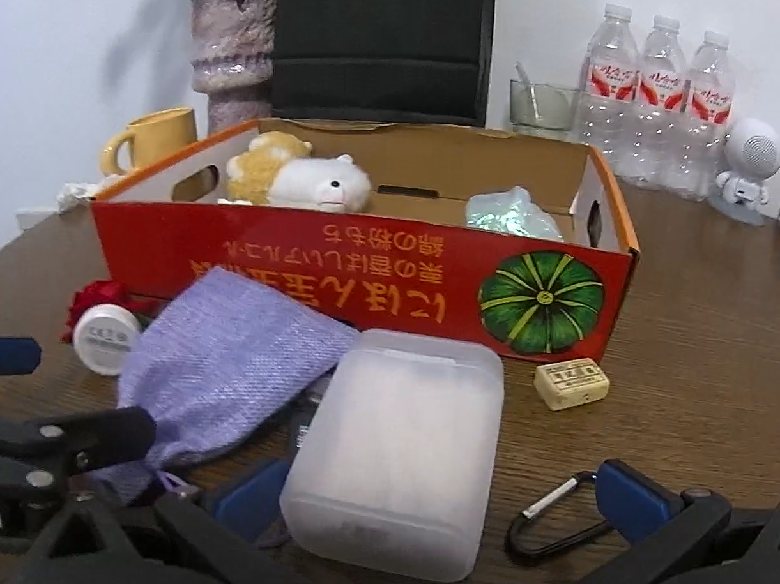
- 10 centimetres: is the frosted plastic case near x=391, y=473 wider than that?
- No
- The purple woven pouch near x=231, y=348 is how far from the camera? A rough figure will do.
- Approximately 20 centimetres
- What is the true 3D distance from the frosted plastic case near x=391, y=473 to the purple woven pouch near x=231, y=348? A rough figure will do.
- Approximately 11 centimetres
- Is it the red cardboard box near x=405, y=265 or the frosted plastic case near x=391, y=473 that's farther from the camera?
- The red cardboard box
